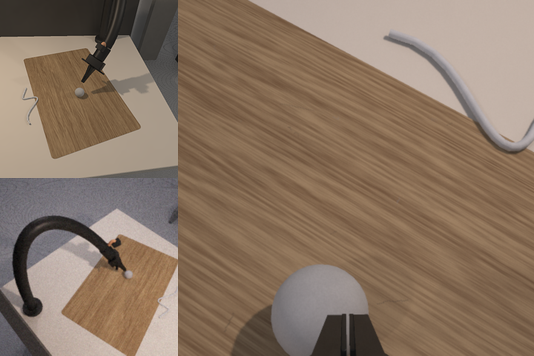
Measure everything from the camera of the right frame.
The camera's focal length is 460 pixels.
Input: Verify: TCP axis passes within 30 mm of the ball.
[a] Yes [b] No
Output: a
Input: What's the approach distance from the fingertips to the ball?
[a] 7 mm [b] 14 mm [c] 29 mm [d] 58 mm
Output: c
